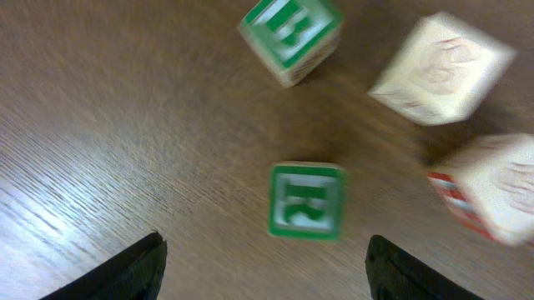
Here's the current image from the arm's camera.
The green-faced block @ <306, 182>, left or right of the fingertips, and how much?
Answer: Right: 0.7 inches.
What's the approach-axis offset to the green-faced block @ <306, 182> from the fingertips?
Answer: Roughly 0.9 inches.
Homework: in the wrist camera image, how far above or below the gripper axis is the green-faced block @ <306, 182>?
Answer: Up: 0.5 inches.
